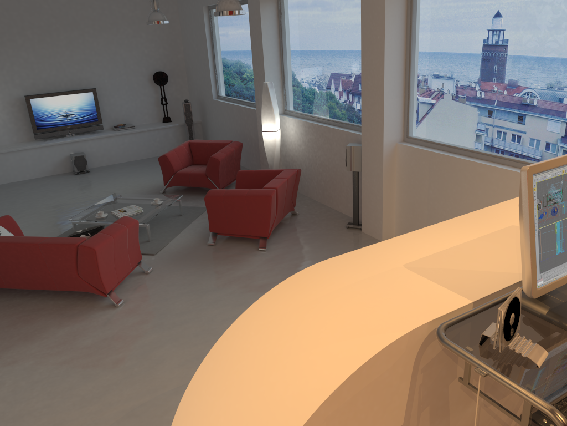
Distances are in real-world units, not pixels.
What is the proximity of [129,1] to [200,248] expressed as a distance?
267 inches

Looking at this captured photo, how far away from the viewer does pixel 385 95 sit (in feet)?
17.8

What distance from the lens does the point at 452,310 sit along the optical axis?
145cm

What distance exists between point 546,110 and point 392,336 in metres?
3.64

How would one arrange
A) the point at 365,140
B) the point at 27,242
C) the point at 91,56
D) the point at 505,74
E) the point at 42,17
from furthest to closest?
the point at 91,56 > the point at 42,17 > the point at 365,140 > the point at 27,242 > the point at 505,74

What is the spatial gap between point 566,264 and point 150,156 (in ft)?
33.9

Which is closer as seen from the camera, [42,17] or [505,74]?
[505,74]

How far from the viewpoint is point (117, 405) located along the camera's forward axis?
365 centimetres

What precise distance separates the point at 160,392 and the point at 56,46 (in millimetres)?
8579

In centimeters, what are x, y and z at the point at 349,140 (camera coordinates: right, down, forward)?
(87, -96, 649)

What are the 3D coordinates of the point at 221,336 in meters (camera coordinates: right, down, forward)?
(-0.21, 0.42, 1.66)

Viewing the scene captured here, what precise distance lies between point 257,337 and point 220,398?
213 mm

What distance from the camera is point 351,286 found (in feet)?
5.30

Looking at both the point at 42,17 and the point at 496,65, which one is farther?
the point at 42,17

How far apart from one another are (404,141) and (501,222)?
385 centimetres

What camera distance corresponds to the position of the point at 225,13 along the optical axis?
5.76 m

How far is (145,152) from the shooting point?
425 inches

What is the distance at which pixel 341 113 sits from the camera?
22.1ft

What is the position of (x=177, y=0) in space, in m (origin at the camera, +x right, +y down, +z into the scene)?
(-2.33, -4.66, 10.80)

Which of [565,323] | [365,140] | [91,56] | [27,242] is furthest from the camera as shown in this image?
[91,56]

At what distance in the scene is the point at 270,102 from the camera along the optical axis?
7364 millimetres

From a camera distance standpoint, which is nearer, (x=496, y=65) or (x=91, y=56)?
(x=496, y=65)

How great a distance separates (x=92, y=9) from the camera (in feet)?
33.0
